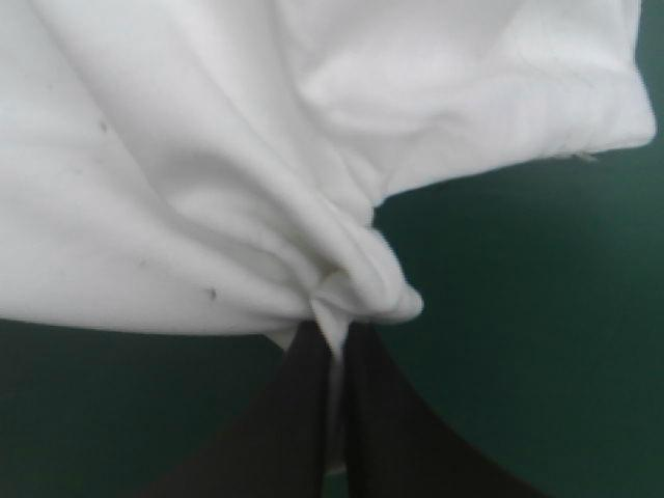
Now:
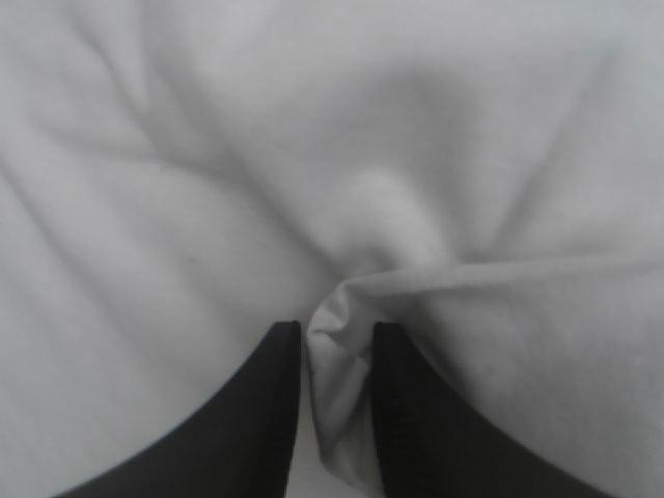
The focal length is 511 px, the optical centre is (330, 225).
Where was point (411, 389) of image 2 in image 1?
on the gripper
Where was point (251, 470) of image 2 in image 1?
on the gripper
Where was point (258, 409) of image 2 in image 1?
on the gripper
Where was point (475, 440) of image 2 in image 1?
on the gripper
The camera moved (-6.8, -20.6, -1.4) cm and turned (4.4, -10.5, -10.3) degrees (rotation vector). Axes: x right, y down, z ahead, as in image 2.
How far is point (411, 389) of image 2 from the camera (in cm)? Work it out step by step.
Match in image 1: it moves with the camera, so can't triangulate
Depth by eye ≈ 8.8 cm
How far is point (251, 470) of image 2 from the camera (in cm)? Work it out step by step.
Match in image 1: it moves with the camera, so can't triangulate
Depth by eye ≈ 6.5 cm
